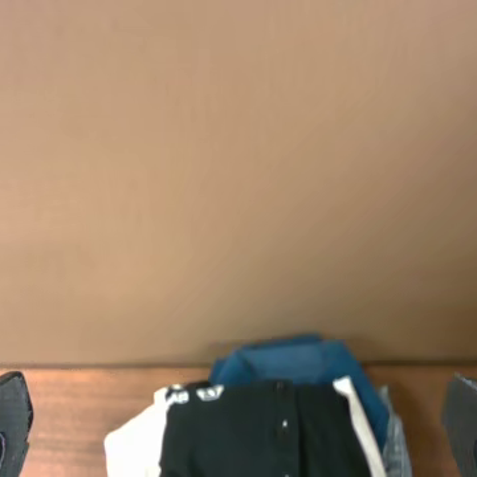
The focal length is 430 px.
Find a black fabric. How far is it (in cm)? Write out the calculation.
Pixel: (272, 429)
Edges: (166, 429), (353, 429)
Apparent size = 353 - 166 = 187 px
Physical size ≈ 15.6 cm
Depth = focal length * physical size / apparent size = 430 * 15.6 / 187 = 35.9 cm
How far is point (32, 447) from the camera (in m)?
0.474
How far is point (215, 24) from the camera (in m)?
0.254
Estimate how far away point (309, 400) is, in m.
0.369
